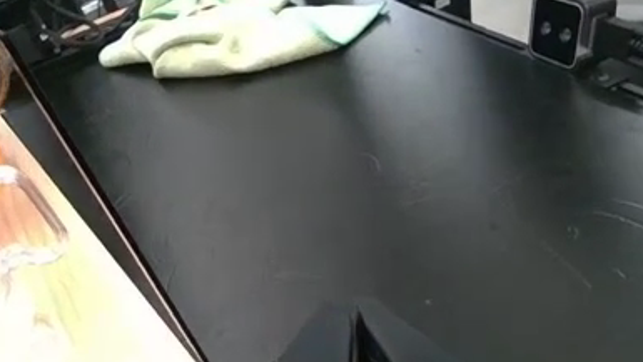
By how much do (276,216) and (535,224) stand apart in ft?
0.477

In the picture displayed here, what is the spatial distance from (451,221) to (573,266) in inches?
2.56

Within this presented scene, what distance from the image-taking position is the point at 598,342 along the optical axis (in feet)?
0.710

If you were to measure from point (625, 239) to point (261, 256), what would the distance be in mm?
183

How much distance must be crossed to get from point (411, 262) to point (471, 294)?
0.119 ft

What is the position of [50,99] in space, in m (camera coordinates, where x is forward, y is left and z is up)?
(0.565, 0.283, 0.085)

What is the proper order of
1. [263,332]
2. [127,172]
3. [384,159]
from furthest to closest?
1. [127,172]
2. [384,159]
3. [263,332]

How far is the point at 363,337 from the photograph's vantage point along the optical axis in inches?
3.49

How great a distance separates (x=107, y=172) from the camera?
1.367 feet

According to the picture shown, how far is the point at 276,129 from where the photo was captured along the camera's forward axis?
413 millimetres

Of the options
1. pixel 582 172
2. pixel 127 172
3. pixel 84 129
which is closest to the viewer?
pixel 582 172

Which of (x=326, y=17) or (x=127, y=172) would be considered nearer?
(x=127, y=172)

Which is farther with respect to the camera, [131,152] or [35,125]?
[35,125]

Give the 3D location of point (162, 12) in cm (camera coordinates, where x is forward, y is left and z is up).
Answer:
(63.8, 18.4, 19.4)

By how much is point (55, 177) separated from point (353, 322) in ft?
1.309

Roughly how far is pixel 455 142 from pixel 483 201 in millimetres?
60

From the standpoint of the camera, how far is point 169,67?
53.6cm

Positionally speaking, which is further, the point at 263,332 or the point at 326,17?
the point at 326,17

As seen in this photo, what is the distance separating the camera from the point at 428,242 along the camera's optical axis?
0.283m

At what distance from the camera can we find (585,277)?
0.244m

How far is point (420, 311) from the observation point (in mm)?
249

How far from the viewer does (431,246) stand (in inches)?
11.03

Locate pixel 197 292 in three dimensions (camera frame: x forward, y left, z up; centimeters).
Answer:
(28.9, 6.7, -6.1)
